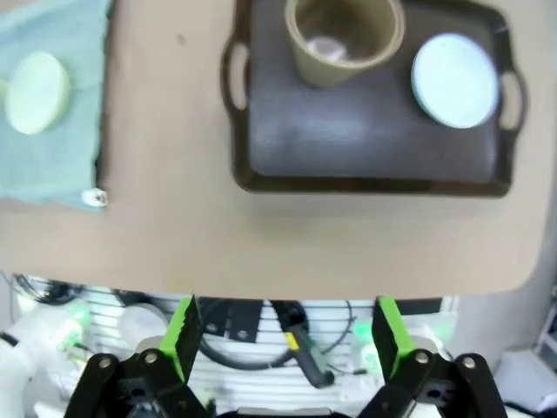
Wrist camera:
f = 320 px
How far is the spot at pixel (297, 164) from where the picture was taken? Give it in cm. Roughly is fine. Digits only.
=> 39
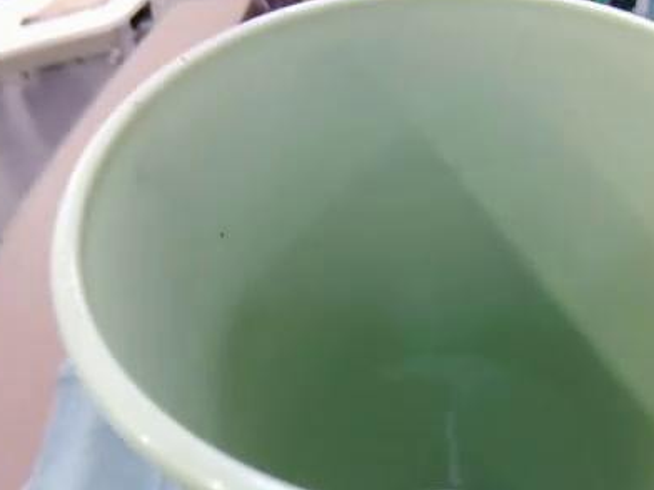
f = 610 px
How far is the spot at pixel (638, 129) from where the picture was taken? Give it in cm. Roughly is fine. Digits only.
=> 10
